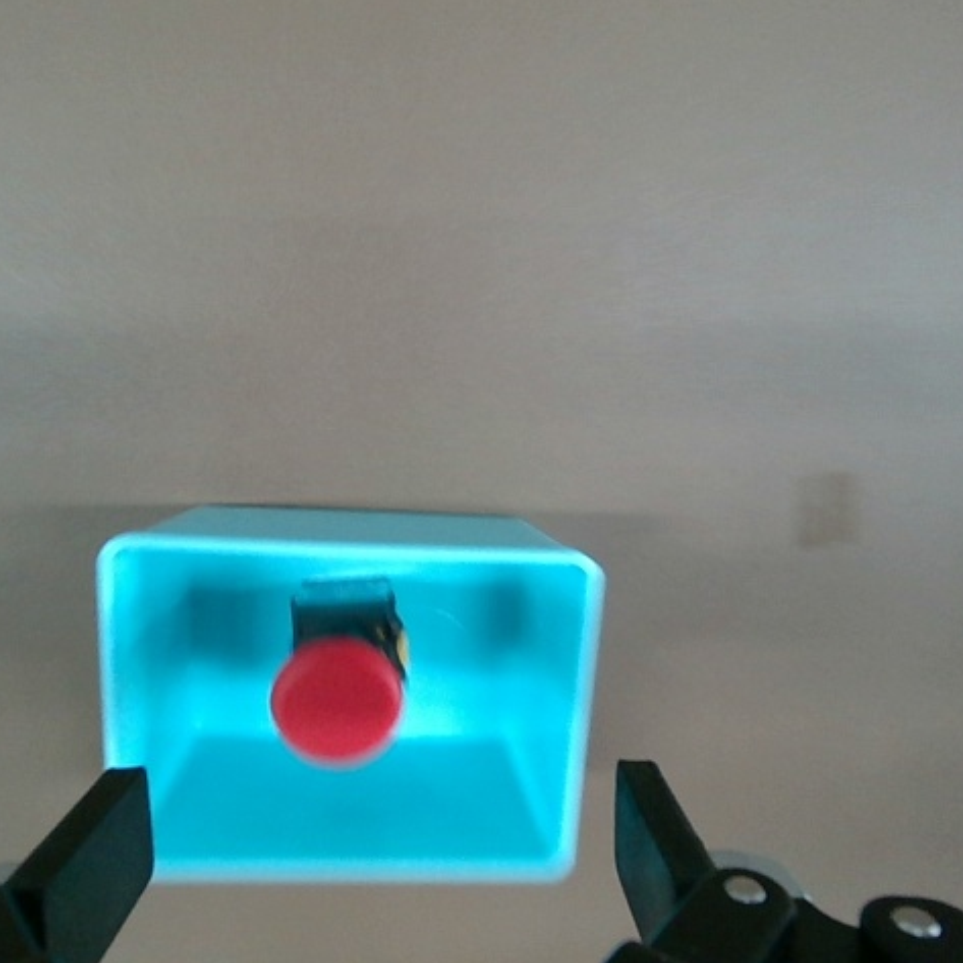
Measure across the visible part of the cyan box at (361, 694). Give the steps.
Physical size: about 14.9 cm
Edge pixels: (104, 694), (591, 694)
Size in pixels = 591 - 104 = 487 px
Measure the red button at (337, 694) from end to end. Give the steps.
Physical size: about 3.8 cm
Edge pixels: (319, 760), (354, 638)
Size in pixels = sqrt((354 - 319)^2 + (760 - 638)^2) = 127 px
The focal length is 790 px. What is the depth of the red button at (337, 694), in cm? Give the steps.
Depth = focal length * physical size / size in pixels = 790 * 3.8 / 127 = 23.6 cm
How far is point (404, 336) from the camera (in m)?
0.28
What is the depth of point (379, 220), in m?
0.28
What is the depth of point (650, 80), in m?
0.27
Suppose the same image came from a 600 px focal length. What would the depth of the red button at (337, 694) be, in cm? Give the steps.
Depth = focal length * physical size / size in pixels = 600 * 3.8 / 127 = 18.0 cm
